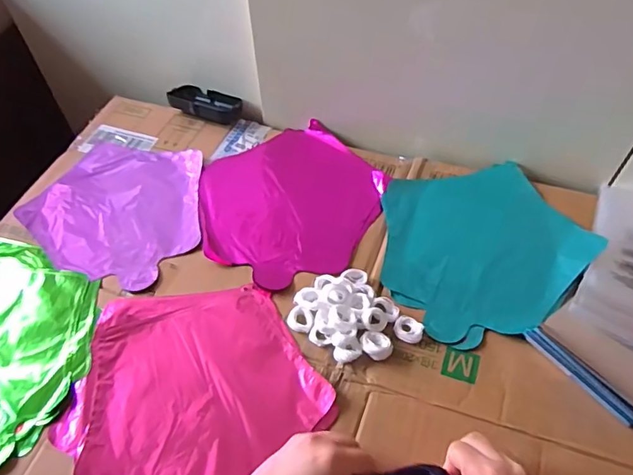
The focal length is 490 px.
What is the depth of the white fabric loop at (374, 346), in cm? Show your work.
Edges: (361, 346), (393, 346)
Real size: about 3.2 cm
Apparent size = 393 - 361 = 32 px
Depth = focal length * real size / apparent size = 490 * 3.2 / 32 = 49.0 cm
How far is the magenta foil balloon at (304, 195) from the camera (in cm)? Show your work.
Edges: (199, 205), (381, 205)
Real size: about 22.8 cm
Apparent size = 381 - 199 = 182 px
Depth = focal length * real size / apparent size = 490 * 22.8 / 182 = 61.4 cm
